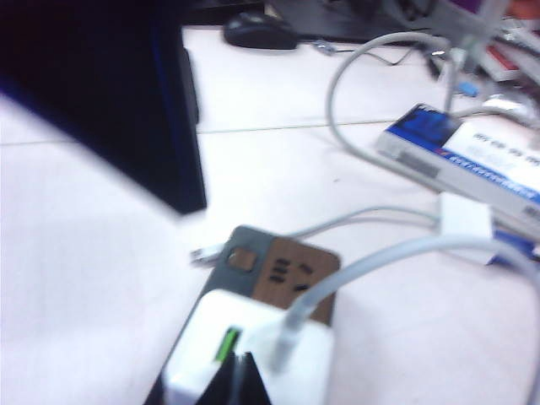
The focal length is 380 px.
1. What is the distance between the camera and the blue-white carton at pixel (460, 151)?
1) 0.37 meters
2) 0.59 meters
1
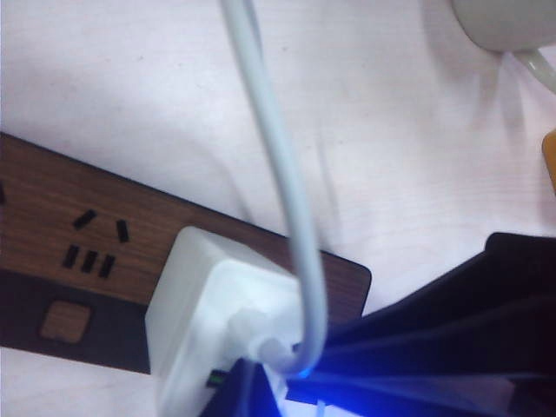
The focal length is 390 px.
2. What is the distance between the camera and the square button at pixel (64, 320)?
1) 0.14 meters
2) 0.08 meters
1
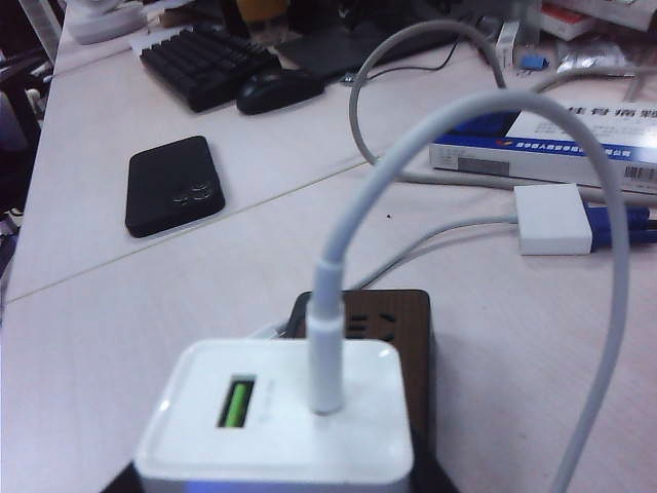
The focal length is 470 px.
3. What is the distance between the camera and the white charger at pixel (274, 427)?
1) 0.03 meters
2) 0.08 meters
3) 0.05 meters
2
